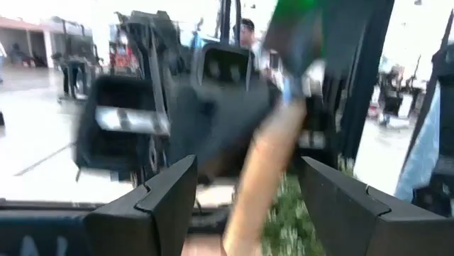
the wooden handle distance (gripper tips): 1.7 centimeters
